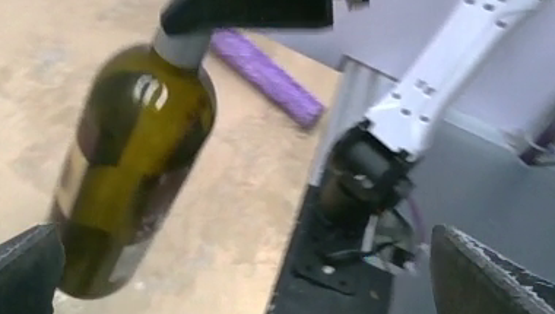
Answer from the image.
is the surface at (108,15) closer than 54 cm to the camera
no
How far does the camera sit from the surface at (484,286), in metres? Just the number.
0.112
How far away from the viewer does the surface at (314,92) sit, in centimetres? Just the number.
87.3
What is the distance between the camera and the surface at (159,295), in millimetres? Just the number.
604
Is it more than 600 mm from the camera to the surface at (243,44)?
yes
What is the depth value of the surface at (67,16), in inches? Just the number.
31.5
